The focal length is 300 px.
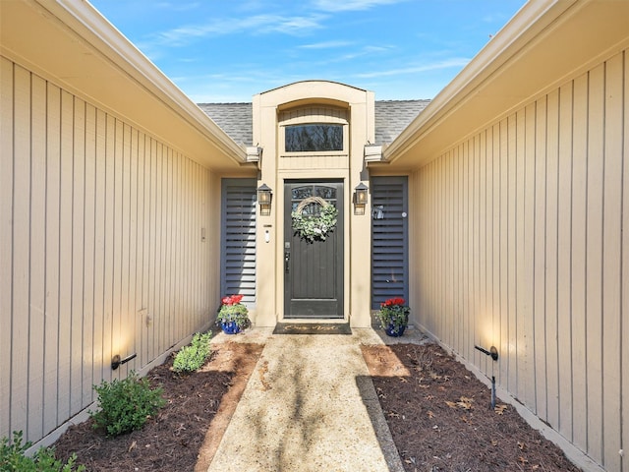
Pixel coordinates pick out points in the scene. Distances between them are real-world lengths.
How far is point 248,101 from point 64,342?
4627 mm

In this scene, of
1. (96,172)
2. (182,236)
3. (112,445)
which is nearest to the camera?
(112,445)

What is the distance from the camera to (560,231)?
1.86 m

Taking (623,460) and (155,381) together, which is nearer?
(623,460)

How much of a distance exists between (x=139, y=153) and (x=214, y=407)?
232cm

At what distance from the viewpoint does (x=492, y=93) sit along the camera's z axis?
6.89ft

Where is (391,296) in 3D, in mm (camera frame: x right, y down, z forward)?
(1175, 920, 4508)

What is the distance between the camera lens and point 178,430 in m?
2.01

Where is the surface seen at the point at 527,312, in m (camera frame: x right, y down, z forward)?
(1.55, 0.55, 2.15)

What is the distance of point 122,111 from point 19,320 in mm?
1675

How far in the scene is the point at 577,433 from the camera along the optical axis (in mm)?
1712

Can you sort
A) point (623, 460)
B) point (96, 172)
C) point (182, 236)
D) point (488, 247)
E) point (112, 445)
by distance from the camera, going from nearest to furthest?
point (623, 460)
point (112, 445)
point (96, 172)
point (488, 247)
point (182, 236)

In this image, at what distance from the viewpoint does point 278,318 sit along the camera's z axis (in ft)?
15.0

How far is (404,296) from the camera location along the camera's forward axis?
4.50m

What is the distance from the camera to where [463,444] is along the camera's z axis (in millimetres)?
1862

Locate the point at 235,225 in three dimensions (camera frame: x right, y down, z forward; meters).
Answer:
(-1.25, -0.16, 4.66)

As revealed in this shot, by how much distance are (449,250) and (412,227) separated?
1.13 meters

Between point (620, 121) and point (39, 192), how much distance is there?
3229 mm

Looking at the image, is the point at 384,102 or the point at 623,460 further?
the point at 384,102

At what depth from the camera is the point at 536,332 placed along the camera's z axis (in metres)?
2.06

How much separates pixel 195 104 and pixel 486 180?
8.91 feet

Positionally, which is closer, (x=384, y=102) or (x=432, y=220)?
(x=432, y=220)

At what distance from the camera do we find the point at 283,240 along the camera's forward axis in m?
4.58
